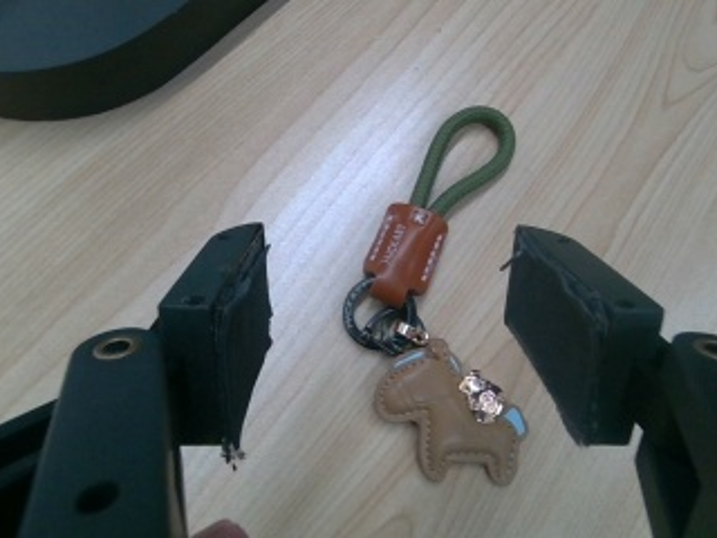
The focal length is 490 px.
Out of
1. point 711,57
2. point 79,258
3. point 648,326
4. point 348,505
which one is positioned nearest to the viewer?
point 648,326

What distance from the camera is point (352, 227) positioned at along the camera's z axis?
202 millimetres

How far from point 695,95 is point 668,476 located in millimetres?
237

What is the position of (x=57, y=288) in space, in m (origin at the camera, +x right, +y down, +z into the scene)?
(-0.116, 0.007, 0.185)

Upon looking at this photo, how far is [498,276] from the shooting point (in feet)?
0.654

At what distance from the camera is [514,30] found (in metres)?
0.242

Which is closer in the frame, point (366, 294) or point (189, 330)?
point (189, 330)

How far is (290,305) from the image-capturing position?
0.622 ft

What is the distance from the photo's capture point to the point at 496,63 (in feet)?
0.768

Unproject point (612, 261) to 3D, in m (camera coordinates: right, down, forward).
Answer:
(0.108, -0.003, 0.205)

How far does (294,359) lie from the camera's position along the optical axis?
183mm

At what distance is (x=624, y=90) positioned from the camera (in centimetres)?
23.5

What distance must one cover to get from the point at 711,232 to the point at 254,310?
214 millimetres

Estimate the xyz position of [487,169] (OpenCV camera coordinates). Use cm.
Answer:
(5.5, -4.2, 20.6)

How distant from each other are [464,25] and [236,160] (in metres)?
0.132

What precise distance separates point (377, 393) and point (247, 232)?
9.4 centimetres

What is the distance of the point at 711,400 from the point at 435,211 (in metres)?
0.141

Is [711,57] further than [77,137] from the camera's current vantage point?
Yes

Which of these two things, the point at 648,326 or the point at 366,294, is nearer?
the point at 648,326

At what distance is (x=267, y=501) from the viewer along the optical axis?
167 mm

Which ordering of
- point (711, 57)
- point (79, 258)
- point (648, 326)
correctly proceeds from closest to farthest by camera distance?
point (648, 326), point (79, 258), point (711, 57)

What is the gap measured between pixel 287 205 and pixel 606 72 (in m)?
0.170

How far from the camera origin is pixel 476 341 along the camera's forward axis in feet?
0.624
